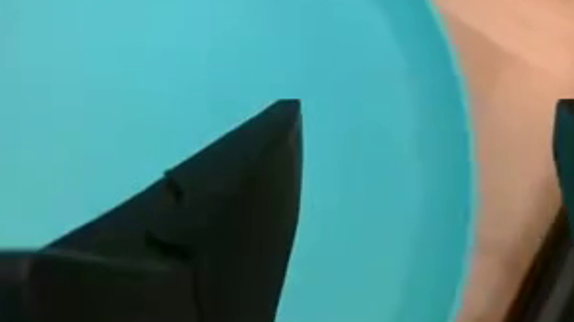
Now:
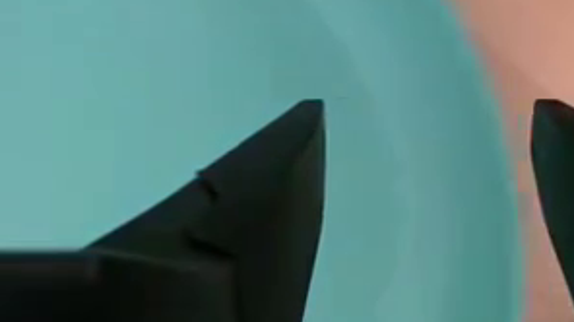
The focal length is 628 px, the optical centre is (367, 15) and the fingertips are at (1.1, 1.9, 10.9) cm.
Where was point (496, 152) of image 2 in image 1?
[462, 111]
